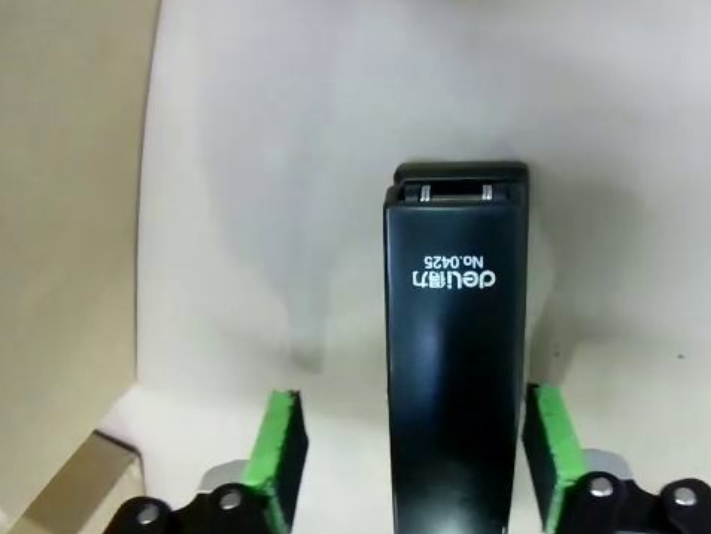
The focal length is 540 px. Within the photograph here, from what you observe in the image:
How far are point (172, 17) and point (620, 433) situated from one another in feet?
0.582

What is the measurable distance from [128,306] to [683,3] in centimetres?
18.1

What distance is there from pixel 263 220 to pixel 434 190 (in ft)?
0.187

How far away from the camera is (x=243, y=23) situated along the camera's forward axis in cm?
12.8

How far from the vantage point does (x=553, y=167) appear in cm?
12.4

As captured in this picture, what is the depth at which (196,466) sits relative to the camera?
194 mm

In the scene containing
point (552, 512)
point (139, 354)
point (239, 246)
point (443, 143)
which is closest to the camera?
point (552, 512)

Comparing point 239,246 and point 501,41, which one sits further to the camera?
point 239,246

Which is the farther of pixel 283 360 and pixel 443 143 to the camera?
pixel 283 360

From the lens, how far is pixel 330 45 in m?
0.126

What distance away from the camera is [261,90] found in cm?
13.4

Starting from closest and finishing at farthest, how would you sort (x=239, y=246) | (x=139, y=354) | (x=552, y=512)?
(x=552, y=512)
(x=239, y=246)
(x=139, y=354)

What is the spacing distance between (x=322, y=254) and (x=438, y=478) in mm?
67

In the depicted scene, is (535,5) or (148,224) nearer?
(535,5)

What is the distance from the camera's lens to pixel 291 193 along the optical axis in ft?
0.468

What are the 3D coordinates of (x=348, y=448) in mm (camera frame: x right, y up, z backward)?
(-3, -60, -173)

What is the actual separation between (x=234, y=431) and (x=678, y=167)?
0.162 metres

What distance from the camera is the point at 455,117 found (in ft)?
0.412

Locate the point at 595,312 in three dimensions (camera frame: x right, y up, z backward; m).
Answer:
(0.064, -0.012, -0.135)

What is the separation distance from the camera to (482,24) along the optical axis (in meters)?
0.116

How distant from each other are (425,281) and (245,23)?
0.266 ft

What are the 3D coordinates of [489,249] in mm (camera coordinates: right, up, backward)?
(25, 3, -100)

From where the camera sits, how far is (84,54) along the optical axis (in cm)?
11.1
